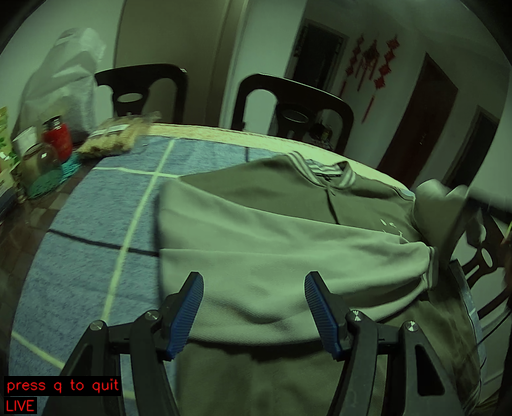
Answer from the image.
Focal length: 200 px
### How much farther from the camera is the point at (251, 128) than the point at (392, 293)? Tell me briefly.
Something like 1728 mm.

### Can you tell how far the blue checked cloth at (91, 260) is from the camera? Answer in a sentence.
That's 170 mm.

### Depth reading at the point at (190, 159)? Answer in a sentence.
I'd estimate 356 mm.

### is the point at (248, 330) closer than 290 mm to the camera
yes

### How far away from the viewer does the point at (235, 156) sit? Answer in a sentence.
It's roughly 397 mm from the lens.

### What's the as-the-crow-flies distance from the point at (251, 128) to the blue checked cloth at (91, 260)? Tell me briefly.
About 1953 mm apart.

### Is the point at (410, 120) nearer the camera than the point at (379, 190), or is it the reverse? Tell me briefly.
Closer: the point at (379, 190)

